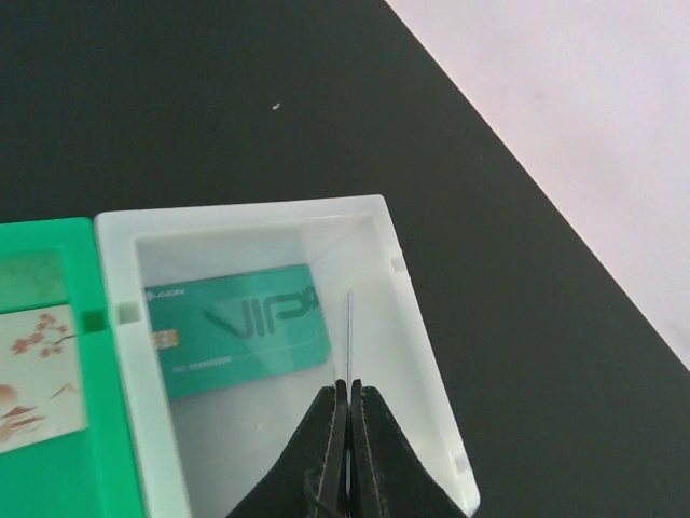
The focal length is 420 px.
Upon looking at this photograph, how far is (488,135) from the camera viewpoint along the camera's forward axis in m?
0.401

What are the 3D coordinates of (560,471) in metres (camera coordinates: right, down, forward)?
(0.157, 0.153, 0.307)

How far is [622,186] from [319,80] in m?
0.278

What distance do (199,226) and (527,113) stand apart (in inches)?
13.31

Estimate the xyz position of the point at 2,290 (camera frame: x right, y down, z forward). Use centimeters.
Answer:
(-12.8, 1.0, 15.6)

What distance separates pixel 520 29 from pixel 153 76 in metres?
0.286

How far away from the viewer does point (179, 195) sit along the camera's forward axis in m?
0.239

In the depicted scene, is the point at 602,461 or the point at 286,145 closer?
the point at 286,145

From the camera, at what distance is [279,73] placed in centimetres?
30.4

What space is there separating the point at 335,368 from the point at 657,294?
352mm

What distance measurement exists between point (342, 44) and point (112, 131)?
0.656 feet

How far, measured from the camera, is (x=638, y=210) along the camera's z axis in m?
0.374

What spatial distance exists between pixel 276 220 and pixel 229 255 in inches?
1.43

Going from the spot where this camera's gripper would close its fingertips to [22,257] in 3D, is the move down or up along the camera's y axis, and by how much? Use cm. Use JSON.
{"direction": "up", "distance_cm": 3.5}

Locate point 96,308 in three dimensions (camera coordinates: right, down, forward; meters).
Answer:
(-0.078, 0.014, 0.132)

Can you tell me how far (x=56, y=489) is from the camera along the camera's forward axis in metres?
0.171

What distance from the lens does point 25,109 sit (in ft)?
0.708

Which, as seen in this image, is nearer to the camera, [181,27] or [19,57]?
[19,57]

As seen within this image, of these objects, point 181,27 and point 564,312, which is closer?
point 181,27

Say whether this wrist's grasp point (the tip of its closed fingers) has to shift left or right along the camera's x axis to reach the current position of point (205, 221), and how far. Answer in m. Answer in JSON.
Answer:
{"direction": "left", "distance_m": 0.052}

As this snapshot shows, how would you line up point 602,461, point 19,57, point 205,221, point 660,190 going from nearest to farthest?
point 205,221, point 19,57, point 602,461, point 660,190

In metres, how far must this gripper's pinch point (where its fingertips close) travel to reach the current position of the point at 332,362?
0.149

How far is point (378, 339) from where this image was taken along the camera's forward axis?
20.5cm

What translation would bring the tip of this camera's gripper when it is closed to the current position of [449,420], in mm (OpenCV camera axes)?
(43, 34, 84)

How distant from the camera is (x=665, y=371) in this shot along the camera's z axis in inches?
16.28

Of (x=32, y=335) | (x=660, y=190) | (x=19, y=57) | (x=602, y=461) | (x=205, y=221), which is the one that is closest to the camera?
(x=205, y=221)

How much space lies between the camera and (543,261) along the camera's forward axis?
1.239ft
